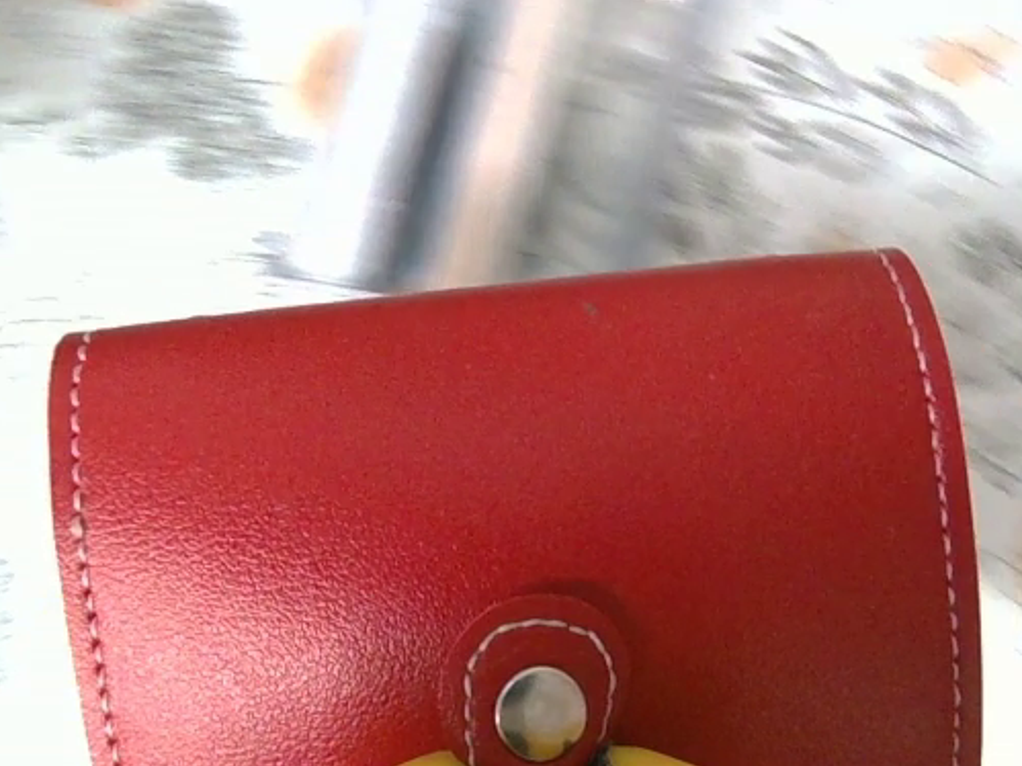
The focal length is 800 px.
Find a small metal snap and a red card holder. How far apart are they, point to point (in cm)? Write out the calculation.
Small metal snap: pixel (543, 703), depth: about 8.1 cm
Red card holder: pixel (697, 472), depth: about 8.9 cm
Difference in the image plane: about 2.9 cm
Depth difference = 8.9 - 8.1 = 0.8 cm
Straight-line distance = sqrt(difference in the image plane^2 + depth difference^2) = sqrt(2.9^2 + 0.8^2) = 3.0 cm
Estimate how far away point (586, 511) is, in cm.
8.9
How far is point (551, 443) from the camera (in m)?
0.090
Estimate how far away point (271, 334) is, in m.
0.095
